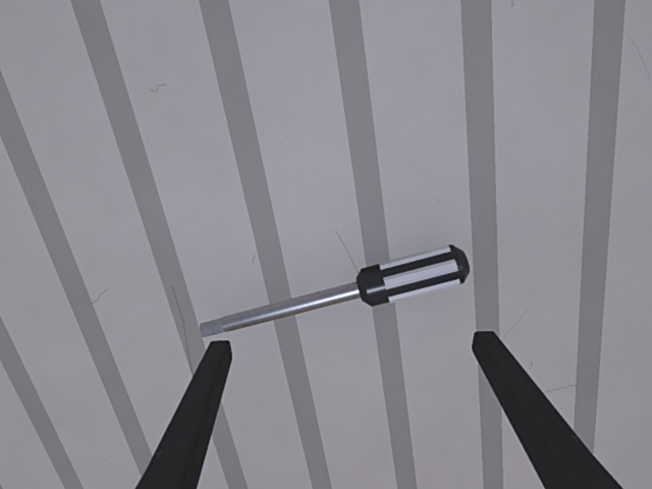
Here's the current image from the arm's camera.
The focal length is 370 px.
> Which of the two, point (133, 319) or the screwdriver located at (368, 286), is further from the camera?
point (133, 319)
> Give me the range from the camera to point (143, 149). Report lengths in mm. Leave out the unit.
137
> How far away from the viewer does point (650, 422) sit (mm)? Leave out the unit.
169
> Taking 200 mm as the threshold, is point (74, 12) beyond it from the camera? True or false?
False
> how far away is point (633, 243) from the camera in this shot
Report lengths in mm. Leave out the unit.
144
> Length of the straight line joining point (91, 238) and the screwdriver located at (368, 286) (mm)? Leave out the unit.
111
> Distance, point (333, 289) to point (143, 149) (mm)? Leave out the unit.
88
